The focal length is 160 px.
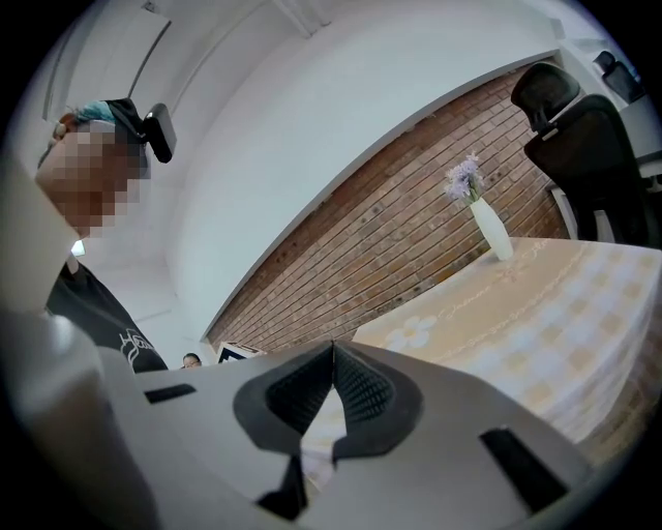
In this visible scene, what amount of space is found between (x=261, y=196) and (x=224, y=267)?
0.72m

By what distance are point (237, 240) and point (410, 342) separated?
4.029ft

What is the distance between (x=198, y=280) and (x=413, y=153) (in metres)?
2.31

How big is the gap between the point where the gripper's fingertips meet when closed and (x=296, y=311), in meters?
1.08

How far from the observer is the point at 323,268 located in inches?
38.19

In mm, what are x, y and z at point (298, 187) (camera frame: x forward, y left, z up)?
(799, 190, 422)

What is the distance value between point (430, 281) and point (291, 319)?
0.99m

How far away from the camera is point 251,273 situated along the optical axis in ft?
3.69

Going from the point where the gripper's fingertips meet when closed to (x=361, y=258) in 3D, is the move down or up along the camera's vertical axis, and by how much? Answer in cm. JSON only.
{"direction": "up", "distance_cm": 8.8}

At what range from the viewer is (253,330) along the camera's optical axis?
139.4cm

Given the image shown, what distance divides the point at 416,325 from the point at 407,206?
22.59 inches

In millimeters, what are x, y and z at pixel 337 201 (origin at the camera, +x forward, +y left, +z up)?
(866, -28, 366)

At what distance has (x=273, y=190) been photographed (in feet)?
2.85

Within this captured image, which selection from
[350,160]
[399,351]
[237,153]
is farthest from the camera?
[237,153]

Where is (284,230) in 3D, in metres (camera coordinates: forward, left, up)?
(0.891, 0.283, 0.202)

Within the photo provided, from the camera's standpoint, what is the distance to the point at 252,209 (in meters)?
0.96

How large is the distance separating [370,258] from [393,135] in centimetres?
64.9

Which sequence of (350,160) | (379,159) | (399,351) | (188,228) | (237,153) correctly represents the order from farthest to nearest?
1. (188,228)
2. (237,153)
3. (379,159)
4. (350,160)
5. (399,351)

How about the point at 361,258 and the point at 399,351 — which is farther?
the point at 361,258

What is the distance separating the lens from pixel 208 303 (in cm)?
148.9

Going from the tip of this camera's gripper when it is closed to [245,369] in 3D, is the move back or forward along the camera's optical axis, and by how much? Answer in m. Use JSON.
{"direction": "back", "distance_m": 0.045}

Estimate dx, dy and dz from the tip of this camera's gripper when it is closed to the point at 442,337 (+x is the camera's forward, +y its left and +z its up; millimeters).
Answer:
(211, -275, -127)

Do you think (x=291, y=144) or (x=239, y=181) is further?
(x=239, y=181)

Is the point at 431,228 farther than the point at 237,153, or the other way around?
the point at 237,153

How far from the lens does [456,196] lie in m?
0.40

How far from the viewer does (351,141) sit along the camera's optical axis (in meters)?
0.65

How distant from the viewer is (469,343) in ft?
0.79
